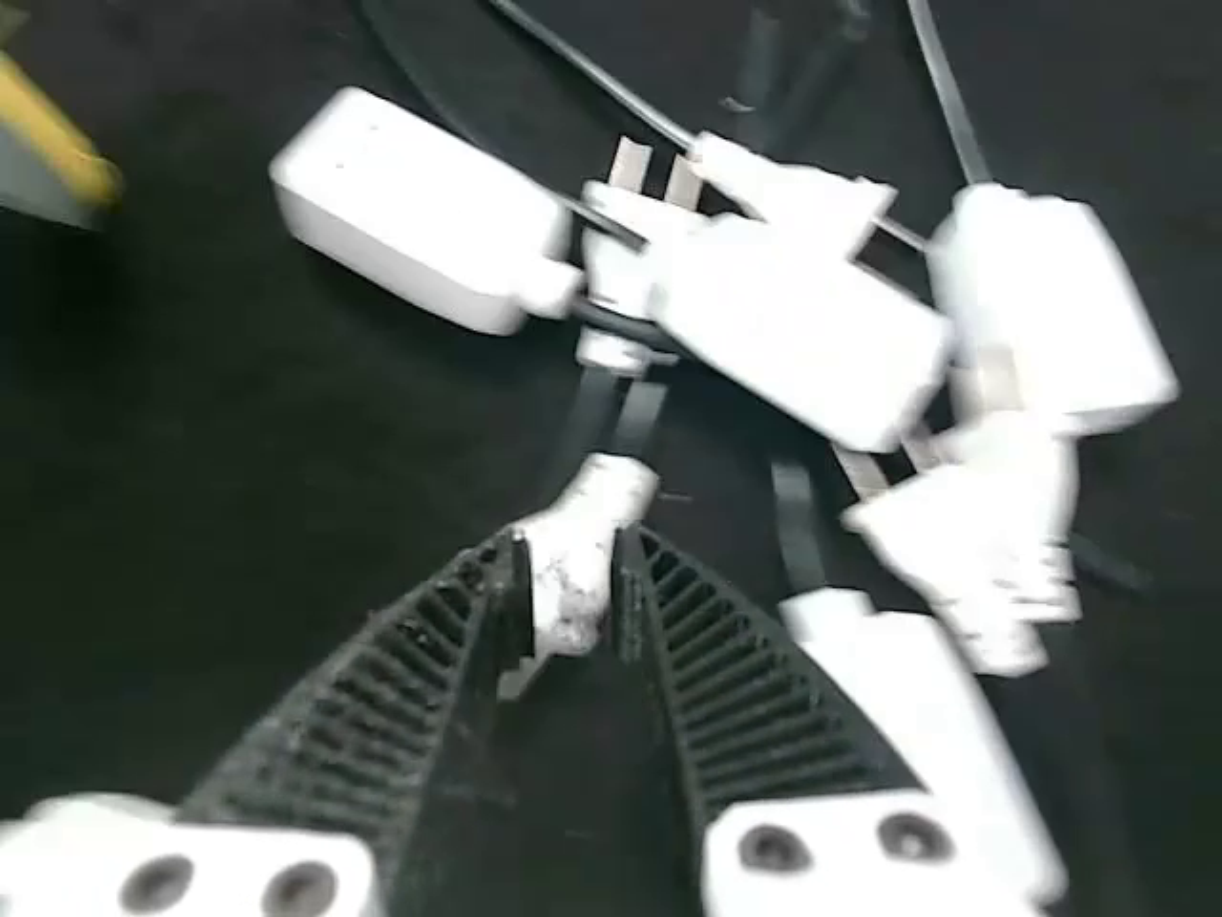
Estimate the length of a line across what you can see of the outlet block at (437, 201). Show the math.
Real size ≈ 3.4 cm
Endpoints: (388, 291), (469, 144)
Apparent size = √((469 - 388)² + (291 - 144)²) = 168 px
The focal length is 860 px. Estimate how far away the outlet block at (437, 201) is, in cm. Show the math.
Distance = focal length · real size / apparent size = 860 · 3.4 / 168 = 17.4 cm
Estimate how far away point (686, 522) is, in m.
0.177
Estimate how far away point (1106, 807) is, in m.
0.168
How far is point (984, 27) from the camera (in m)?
0.220
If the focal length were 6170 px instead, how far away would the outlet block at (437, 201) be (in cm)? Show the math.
Distance = focal length · real size / apparent size = 6170 · 3.4 / 168 = 124.9 cm
